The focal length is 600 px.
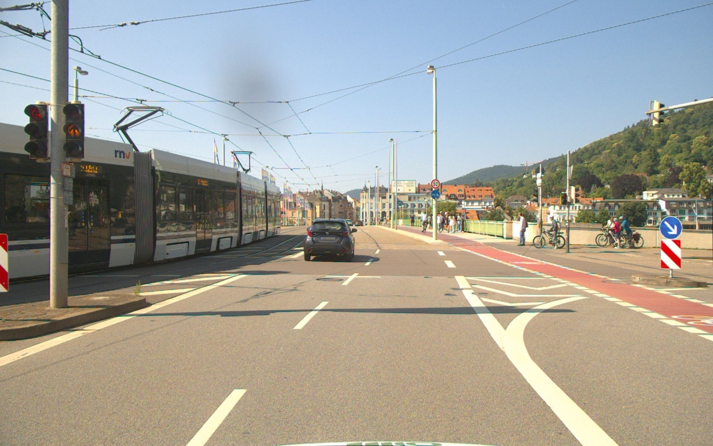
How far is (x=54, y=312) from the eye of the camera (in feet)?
27.8

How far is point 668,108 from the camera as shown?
2128 centimetres

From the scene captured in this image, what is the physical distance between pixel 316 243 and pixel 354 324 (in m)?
12.0

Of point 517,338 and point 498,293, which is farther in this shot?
point 498,293

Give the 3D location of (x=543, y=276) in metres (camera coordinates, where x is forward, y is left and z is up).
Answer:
(16.89, -5.09, -1.53)

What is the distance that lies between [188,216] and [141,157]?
388 centimetres

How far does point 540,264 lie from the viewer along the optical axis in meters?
21.5

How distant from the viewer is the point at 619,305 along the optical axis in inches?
442

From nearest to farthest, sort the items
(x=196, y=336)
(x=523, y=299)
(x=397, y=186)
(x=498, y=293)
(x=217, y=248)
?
(x=196, y=336) < (x=523, y=299) < (x=498, y=293) < (x=217, y=248) < (x=397, y=186)

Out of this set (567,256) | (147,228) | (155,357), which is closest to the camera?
(155,357)

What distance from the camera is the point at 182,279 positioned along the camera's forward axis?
14.9 m

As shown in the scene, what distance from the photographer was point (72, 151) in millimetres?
9258

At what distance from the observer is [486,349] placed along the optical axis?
23.6 feet

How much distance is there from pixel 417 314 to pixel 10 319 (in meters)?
5.91

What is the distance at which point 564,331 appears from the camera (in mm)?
8460

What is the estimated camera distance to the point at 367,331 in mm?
8319

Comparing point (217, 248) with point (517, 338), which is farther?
point (217, 248)

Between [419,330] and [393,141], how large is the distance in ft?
223

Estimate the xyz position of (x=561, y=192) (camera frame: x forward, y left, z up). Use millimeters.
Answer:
(29812, -9887, 1262)

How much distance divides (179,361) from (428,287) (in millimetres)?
8026

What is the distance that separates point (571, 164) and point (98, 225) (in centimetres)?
2180

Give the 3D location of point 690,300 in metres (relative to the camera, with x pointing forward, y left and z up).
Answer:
(12.08, -6.62, -1.56)

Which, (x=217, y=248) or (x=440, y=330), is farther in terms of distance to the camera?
(x=217, y=248)
